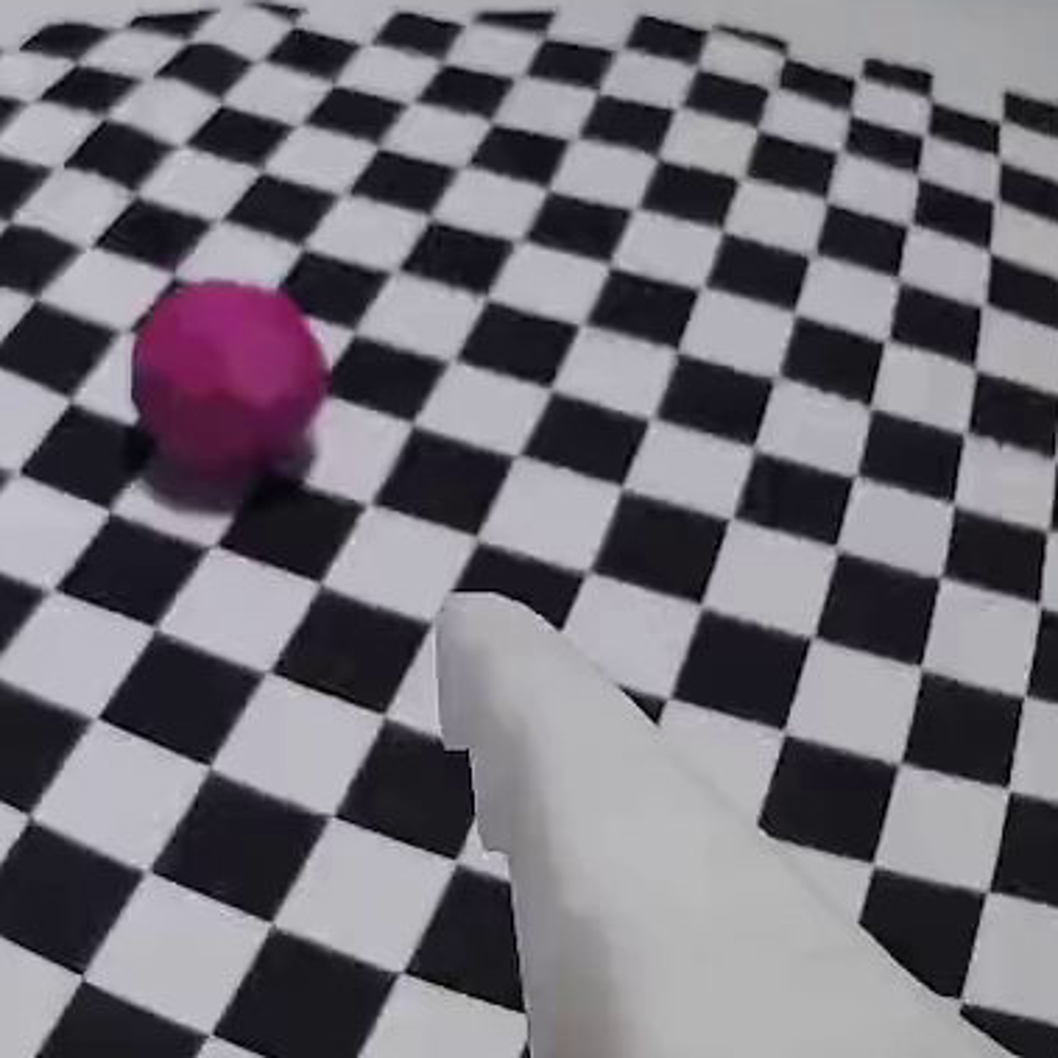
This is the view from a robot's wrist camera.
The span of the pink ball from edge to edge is 3.2 centimeters.
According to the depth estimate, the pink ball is 25.1 centimeters from the camera.
